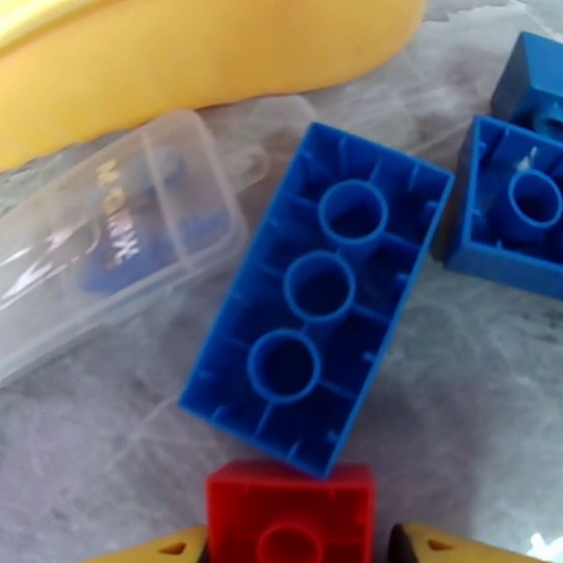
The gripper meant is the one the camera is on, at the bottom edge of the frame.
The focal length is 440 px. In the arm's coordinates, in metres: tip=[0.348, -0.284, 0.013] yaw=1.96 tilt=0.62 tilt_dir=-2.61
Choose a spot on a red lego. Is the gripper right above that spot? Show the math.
Red lego: pixel (289, 505)
Where the gripper would land: (319, 541)
Offset right in the picture: about -0.005 m
Offset up in the picture: about 0.013 m
Picture right, in the arm's axes = (cos(yaw), sin(yaw)) = (cos(1.96), sin(1.96)) = (-0.379, 0.925)
Picture up, in the arm's axes = (-sin(yaw), cos(yaw)) = (-0.925, -0.379)
Move = offset right * picture right + offset up * picture up = -0.005 * (-0.379, 0.925) + 0.013 * (-0.925, -0.379) = (-0.010, -0.010) m
Target = tip + move = (0.348, -0.284) + (-0.010, -0.010) = (0.338, -0.294) m
Length of the move = sqrt((-0.010)^2 + (-0.010)^2) = 0.014 m
Lined up (within 0.02 m)? 0.014 < 0.02, so yes
